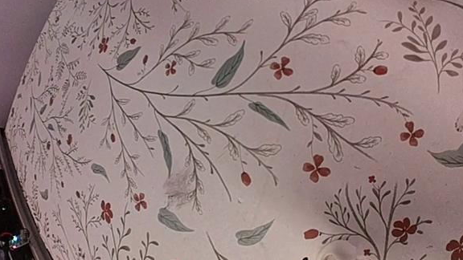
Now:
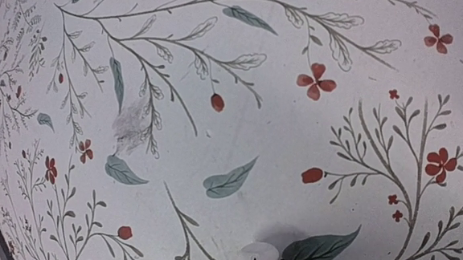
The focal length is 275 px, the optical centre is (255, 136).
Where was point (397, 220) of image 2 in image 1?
out of view
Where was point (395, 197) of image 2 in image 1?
[368, 250]
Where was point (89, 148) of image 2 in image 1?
[143, 199]
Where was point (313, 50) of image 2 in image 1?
[315, 144]
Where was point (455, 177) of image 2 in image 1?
[414, 238]
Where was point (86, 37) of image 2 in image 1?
[134, 106]
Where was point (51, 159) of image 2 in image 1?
[107, 203]
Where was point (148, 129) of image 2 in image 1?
[193, 192]
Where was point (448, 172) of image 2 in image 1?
[410, 235]
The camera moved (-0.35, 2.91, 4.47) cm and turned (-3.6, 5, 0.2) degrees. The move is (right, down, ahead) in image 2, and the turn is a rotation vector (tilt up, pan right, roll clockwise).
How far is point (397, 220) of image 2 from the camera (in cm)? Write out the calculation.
Same point in image 1: out of view, so can't triangulate
Depth by eye ≈ 8.9 cm
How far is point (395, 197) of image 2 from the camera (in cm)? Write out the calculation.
Same point in image 1: (368, 250)
Lens distortion: too large to triangulate
Depth by eye ≈ 9.0 cm
